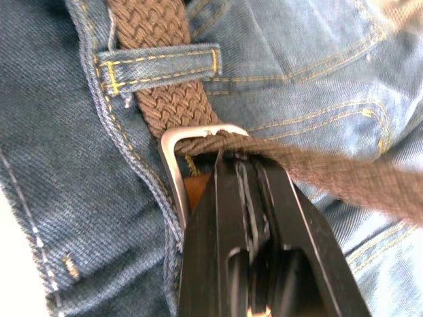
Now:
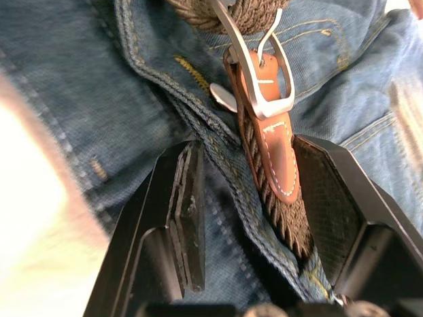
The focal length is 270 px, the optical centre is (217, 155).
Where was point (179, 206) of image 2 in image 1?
on the gripper
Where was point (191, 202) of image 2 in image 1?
on the gripper
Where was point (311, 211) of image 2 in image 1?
on the gripper
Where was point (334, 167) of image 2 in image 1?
on the gripper
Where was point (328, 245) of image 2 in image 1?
on the gripper
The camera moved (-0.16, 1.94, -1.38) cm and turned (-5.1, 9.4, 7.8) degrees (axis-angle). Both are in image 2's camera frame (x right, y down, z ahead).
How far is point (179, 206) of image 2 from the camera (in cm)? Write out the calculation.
Same point in image 1: it moves with the camera, so can't triangulate
Depth by eye ≈ 6.5 cm
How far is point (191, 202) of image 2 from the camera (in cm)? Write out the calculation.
Same point in image 1: it moves with the camera, so can't triangulate
Depth by eye ≈ 6.6 cm
